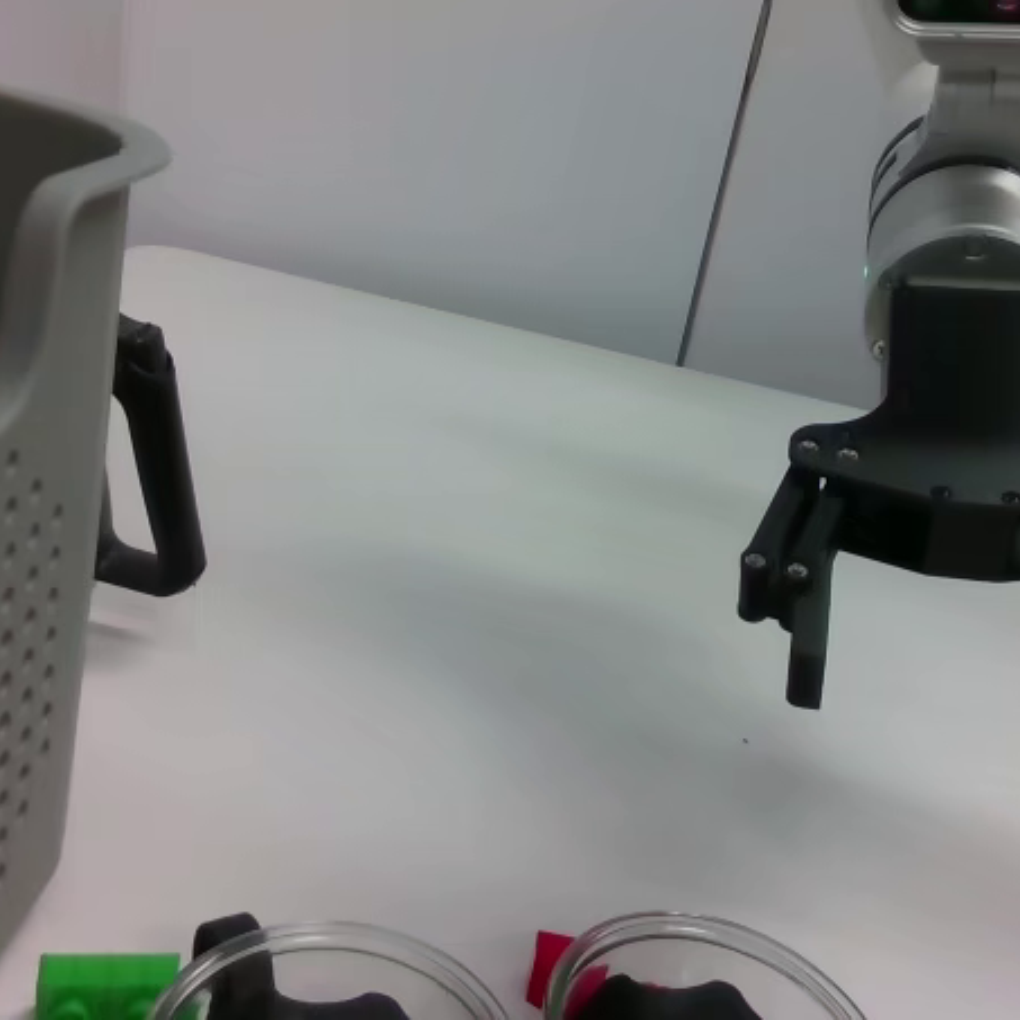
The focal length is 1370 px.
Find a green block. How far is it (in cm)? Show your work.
Position in the image: (79, 987)
Endpoints: (37, 987), (165, 987)
Apparent size = 165 - 37 = 128 px
Physical size: about 2.8 cm
Distance = focal length * physical size / apparent size = 1370 * 2.8 / 128 = 30.0 cm
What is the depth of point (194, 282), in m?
0.85
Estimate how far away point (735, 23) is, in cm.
84.9
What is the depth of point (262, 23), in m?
0.87
